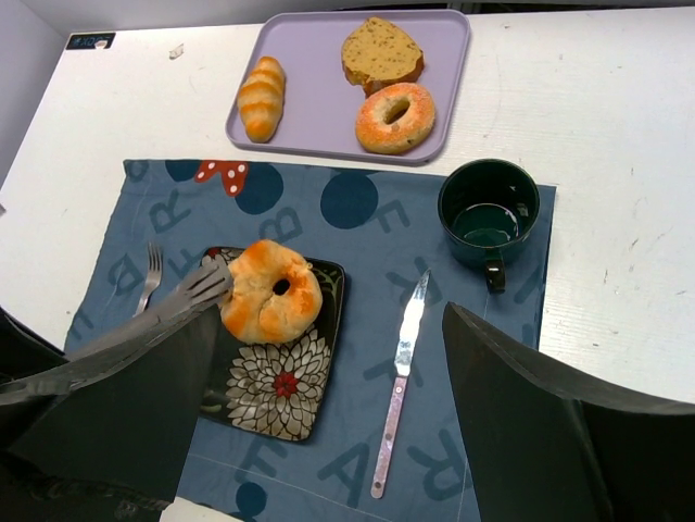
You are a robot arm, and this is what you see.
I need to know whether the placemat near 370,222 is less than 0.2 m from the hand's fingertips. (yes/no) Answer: No.
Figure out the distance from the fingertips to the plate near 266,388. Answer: Around 34.9 cm.
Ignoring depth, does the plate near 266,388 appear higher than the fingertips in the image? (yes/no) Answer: No.
